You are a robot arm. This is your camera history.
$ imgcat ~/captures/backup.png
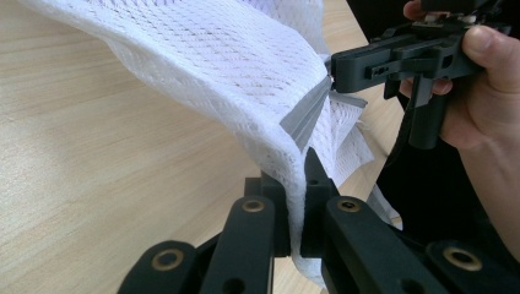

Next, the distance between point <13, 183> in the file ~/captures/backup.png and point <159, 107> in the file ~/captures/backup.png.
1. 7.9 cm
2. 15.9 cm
1. 7.9 cm
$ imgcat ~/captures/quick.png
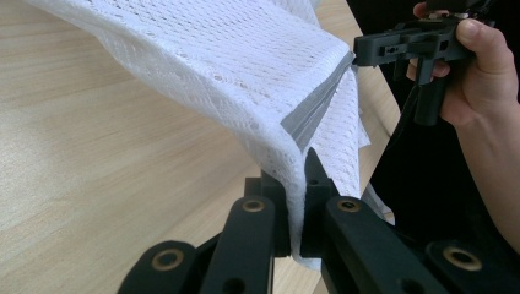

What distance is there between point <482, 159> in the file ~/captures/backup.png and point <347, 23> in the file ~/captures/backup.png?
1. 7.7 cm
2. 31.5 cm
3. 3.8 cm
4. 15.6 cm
2. 31.5 cm
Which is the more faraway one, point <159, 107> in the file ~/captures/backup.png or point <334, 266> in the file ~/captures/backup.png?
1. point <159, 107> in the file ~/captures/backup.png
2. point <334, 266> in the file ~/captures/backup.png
1. point <159, 107> in the file ~/captures/backup.png
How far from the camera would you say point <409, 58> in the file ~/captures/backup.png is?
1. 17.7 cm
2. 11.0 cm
1. 17.7 cm
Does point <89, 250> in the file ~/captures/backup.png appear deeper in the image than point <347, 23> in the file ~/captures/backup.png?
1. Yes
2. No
2. No
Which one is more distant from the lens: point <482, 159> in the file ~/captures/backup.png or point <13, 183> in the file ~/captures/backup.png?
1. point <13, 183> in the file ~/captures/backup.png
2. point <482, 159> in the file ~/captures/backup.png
2. point <482, 159> in the file ~/captures/backup.png
